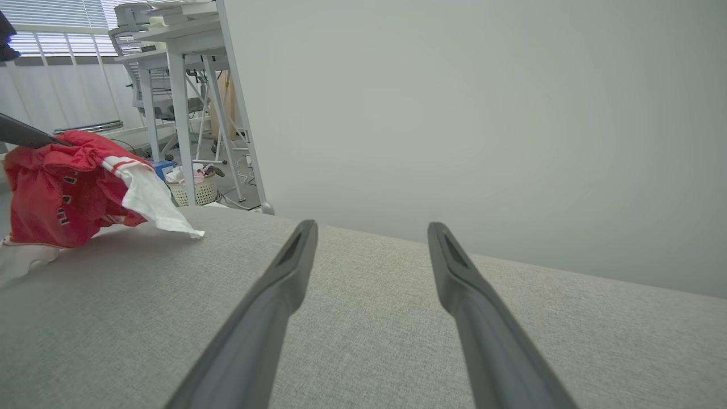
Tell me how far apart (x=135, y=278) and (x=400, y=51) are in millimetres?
523

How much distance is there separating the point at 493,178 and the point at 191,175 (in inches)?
47.22

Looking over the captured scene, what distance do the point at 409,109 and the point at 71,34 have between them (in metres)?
3.31

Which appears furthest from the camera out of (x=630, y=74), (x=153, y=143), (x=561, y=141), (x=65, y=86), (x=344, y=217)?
(x=65, y=86)

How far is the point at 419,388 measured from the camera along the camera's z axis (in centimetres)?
19.3

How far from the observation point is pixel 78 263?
14.80 inches

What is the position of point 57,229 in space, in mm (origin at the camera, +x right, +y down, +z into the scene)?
(-361, 31, 314)

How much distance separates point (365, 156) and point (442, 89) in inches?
8.21

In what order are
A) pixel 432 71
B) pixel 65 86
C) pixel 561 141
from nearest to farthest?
pixel 561 141 → pixel 432 71 → pixel 65 86

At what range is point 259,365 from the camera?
6.3cm

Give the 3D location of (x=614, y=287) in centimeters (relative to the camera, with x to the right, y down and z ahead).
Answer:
(27.5, 9.2, 29.4)

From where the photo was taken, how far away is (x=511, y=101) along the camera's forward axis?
44.3cm

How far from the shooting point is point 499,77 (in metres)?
0.44

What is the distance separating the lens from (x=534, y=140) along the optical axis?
17.63 inches

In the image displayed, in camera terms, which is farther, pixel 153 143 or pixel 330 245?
pixel 153 143

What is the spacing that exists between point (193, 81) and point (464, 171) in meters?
2.58

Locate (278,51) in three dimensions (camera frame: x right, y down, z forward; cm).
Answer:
(-18.8, -33.9, 61.8)

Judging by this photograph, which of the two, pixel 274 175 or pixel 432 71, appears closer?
pixel 432 71

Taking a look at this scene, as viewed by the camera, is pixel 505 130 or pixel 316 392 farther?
pixel 505 130

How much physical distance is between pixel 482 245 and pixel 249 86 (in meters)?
0.67

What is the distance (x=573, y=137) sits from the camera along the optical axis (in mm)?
421

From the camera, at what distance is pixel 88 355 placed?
0.760 feet

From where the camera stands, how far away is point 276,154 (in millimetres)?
750
